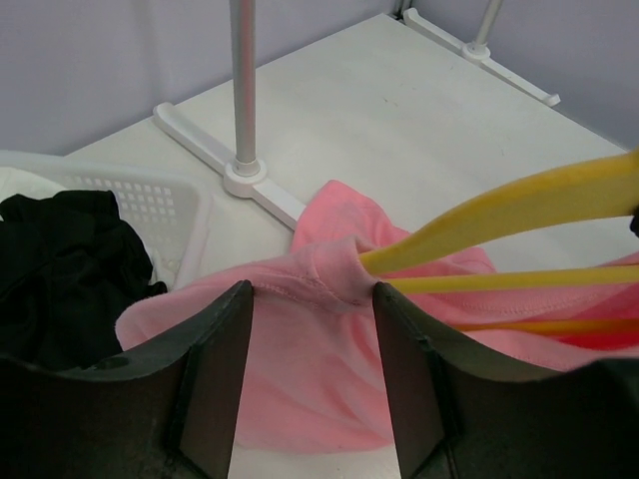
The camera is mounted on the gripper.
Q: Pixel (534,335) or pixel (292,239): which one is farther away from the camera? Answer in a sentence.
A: I think pixel (292,239).
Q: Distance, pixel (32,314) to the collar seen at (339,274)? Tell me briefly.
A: Roughly 276 millimetres in a straight line.
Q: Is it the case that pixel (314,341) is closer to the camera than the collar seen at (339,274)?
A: no
